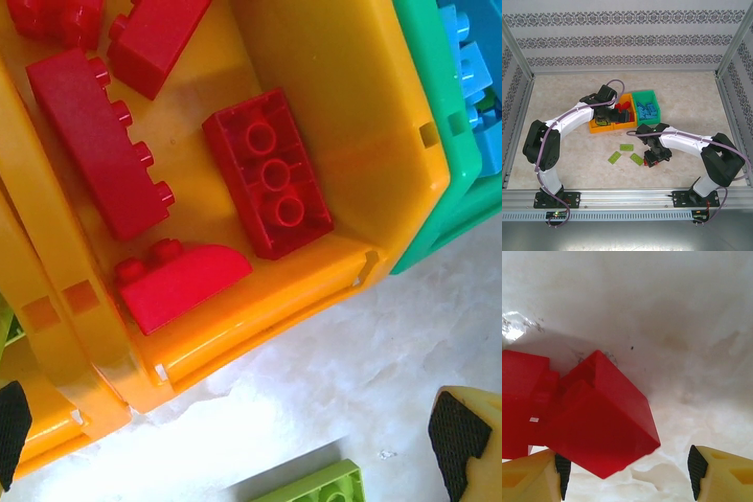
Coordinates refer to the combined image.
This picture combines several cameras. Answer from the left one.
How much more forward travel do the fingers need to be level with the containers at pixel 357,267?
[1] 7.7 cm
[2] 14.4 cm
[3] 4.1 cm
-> 1
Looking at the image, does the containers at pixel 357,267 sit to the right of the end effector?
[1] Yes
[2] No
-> 1
